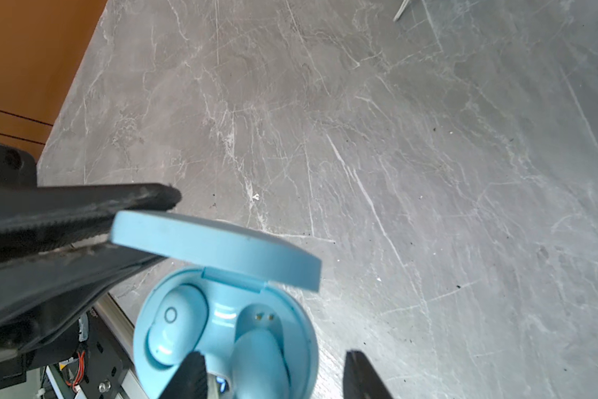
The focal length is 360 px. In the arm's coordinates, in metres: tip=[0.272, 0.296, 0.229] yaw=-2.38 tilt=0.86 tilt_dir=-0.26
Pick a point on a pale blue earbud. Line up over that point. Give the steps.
Pale blue earbud: pixel (180, 319)
Going straight down, the gripper lands at: (272, 367)
Gap right in the image ≈ -0.027 m
Gap up in the image ≈ 0.011 m
Image right, in the arm's axes = (cos(yaw), sin(yaw)) = (cos(-2.38), sin(-2.38)) = (-0.724, -0.690)
Image up, in the arm's axes = (-sin(yaw), cos(yaw)) = (0.690, -0.724)
Move = gap right · image right + gap up · image up = -0.027 · (-0.724, -0.690) + 0.011 · (0.690, -0.724) = (0.027, 0.011) m
New position = tip + move = (0.272, 0.296) + (0.027, 0.011) = (0.299, 0.307) m
Distance to move = √(0.027² + 0.011²) = 0.029 m
Lined up already (within 0.02 m)? 0.029 ≥ 0.02, so no
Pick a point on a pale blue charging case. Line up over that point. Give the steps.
Pale blue charging case: pixel (244, 259)
Going straight down, the gripper lands at: (272, 367)
Gap right in the image ≈ 0.006 m (measured parallel to the ground, though from here the point appears left of the landing spot)
Gap up in the image ≈ 0.026 m
Image right, in the arm's axes = (cos(yaw), sin(yaw)) = (cos(-2.38), sin(-2.38)) = (-0.724, -0.690)
Image up, in the arm's axes = (-sin(yaw), cos(yaw)) = (0.690, -0.724)
Move = gap right · image right + gap up · image up = 0.006 · (-0.724, -0.690) + 0.026 · (0.690, -0.724) = (0.014, -0.023) m
New position = tip + move = (0.272, 0.296) + (0.014, -0.023) = (0.286, 0.273) m
Distance to move = √(0.014² + (-0.023)²) = 0.027 m
Lined up already (within 0.02 m)? 0.027 ≥ 0.02, so no
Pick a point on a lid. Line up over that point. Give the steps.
Lid: pixel (208, 243)
Going straight down, the gripper lands at: (272, 367)
Gap right in the image ≈ -0.001 m
Gap up in the image ≈ 0.030 m
Image right, in the arm's axes = (cos(yaw), sin(yaw)) = (cos(-2.38), sin(-2.38)) = (-0.724, -0.690)
Image up, in the arm's axes = (-sin(yaw), cos(yaw)) = (0.690, -0.724)
Move = gap right · image right + gap up · image up = -0.001 · (-0.724, -0.690) + 0.030 · (0.690, -0.724) = (0.021, -0.021) m
New position = tip + move = (0.272, 0.296) + (0.021, -0.021) = (0.293, 0.275) m
Distance to move = √(0.021² + (-0.021)²) = 0.030 m
Lined up already (within 0.02 m)? 0.030 ≥ 0.02, so no
